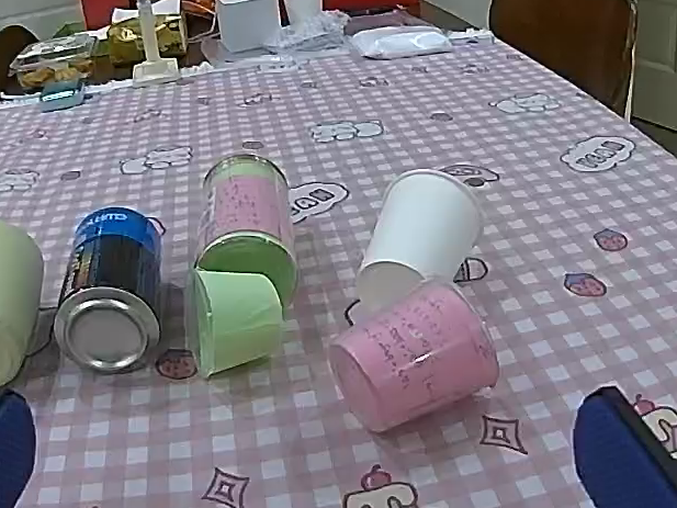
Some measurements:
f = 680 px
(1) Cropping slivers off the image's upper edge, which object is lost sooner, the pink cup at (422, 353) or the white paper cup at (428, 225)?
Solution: the white paper cup
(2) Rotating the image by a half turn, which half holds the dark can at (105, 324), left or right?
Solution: right
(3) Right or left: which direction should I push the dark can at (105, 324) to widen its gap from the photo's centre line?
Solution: left
